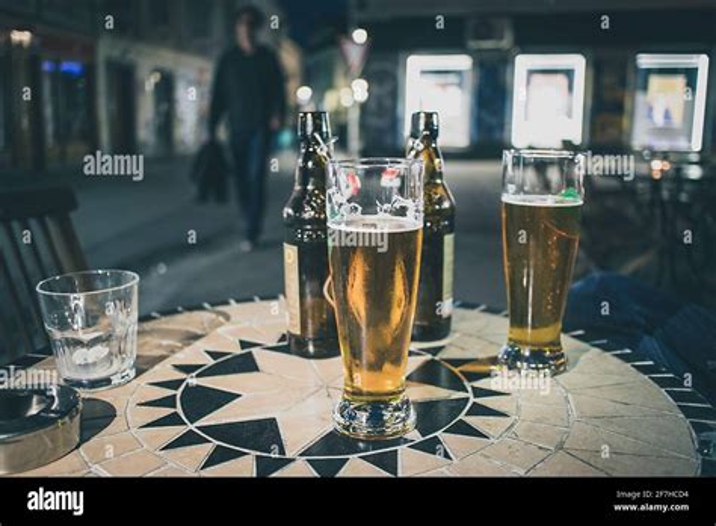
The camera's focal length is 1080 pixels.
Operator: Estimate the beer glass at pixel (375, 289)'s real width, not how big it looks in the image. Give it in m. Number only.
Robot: 0.065
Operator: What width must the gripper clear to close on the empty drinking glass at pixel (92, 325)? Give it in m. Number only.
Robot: 0.079
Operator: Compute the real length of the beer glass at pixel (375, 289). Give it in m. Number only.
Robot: 0.222
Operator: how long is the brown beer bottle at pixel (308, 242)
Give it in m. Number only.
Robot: 0.231
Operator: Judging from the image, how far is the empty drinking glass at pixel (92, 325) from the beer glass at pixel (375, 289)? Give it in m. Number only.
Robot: 0.263
